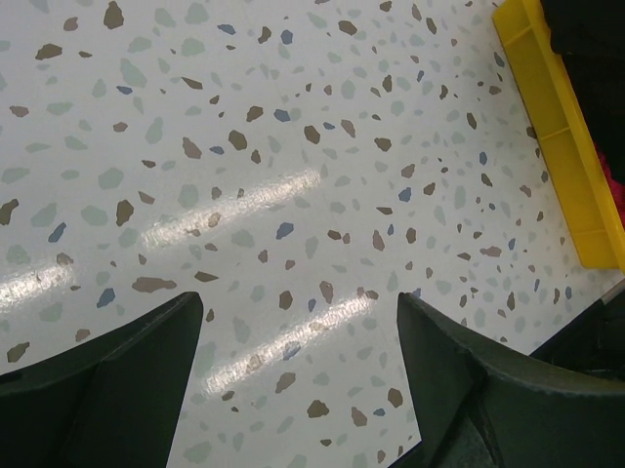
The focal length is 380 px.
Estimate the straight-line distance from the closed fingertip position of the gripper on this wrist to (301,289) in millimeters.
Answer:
187

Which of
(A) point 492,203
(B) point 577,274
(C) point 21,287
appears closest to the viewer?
(C) point 21,287

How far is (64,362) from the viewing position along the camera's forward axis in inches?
3.17

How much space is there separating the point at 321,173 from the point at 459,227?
0.166 meters

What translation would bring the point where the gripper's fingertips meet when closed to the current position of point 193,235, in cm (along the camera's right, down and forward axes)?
(-9.3, -2.6, 15.9)

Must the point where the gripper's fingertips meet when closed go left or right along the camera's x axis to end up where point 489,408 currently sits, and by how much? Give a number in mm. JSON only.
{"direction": "right", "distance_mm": 40}

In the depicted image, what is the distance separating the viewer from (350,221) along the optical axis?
361 millimetres

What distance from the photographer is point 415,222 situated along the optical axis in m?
0.389

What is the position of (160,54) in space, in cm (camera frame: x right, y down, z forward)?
(-13.3, -15.4, 31.7)

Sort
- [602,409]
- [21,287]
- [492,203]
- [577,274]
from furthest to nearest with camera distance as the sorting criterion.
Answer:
[577,274]
[492,203]
[21,287]
[602,409]

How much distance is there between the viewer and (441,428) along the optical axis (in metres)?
0.097

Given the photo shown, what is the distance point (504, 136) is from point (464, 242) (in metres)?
0.151

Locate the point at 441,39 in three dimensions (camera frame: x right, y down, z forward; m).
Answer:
(0.143, -0.230, 0.438)

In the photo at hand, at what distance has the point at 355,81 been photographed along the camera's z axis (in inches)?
15.19

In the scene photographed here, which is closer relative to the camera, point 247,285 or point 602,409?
point 602,409

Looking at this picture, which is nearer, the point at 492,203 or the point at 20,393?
the point at 20,393

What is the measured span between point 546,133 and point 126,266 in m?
0.482

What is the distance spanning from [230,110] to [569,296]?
44.3 centimetres

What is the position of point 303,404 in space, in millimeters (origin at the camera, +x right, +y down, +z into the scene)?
(-13, 142, 321)

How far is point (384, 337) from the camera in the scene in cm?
35.8

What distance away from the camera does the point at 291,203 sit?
34.2cm

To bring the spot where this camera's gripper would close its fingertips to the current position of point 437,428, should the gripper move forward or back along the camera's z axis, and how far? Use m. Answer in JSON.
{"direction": "back", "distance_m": 0.047}

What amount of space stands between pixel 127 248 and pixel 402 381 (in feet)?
0.881

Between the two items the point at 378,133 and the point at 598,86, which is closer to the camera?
the point at 378,133

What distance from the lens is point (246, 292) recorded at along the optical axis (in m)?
0.316

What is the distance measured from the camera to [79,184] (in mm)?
281

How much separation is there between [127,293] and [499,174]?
40.6 cm
